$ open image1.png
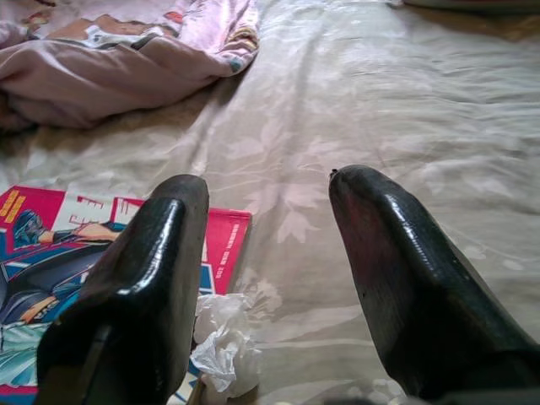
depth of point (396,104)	399mm.
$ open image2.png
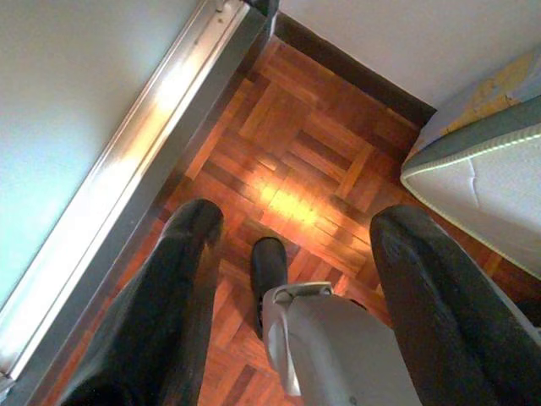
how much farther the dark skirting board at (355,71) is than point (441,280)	603mm.
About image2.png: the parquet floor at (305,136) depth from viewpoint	680mm.
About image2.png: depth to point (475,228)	656mm.
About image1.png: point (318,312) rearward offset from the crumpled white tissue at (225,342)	42mm.
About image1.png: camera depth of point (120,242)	64mm.
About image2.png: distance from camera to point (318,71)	687mm.
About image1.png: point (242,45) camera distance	490mm.
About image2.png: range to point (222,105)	624mm.
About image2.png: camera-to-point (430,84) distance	583mm.
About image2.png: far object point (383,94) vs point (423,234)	Point (383,94).
